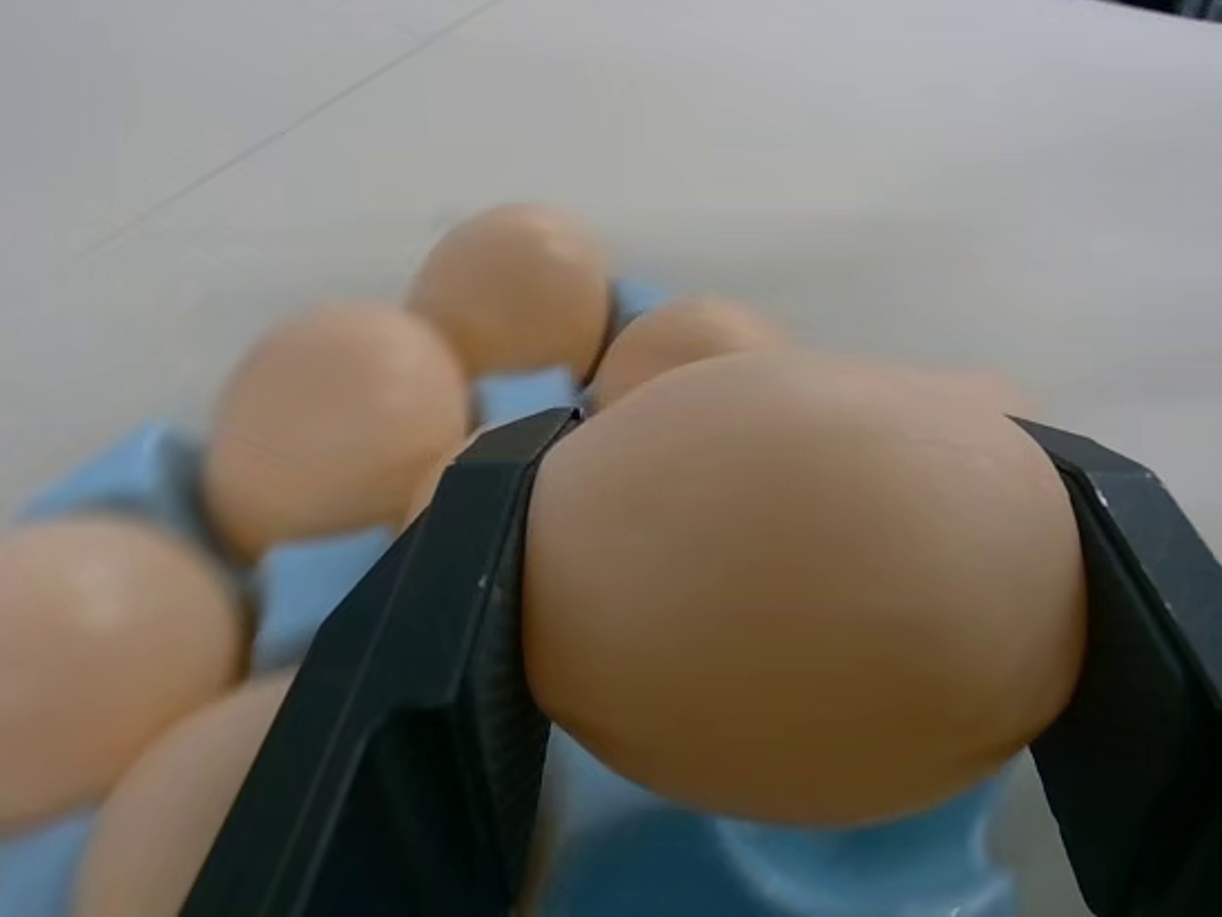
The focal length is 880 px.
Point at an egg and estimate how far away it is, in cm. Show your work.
Position in the image: (806, 576)
Edges: (525, 587), (1084, 587)
Span in pixels = 1084 - 525 = 559 px
Actual span ≈ 4.5 cm
Distance = focal length × actual span / span in pixels = 880 × 4.5 / 559 = 7.1 cm
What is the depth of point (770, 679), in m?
0.064
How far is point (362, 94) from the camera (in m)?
0.339
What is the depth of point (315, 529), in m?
0.141
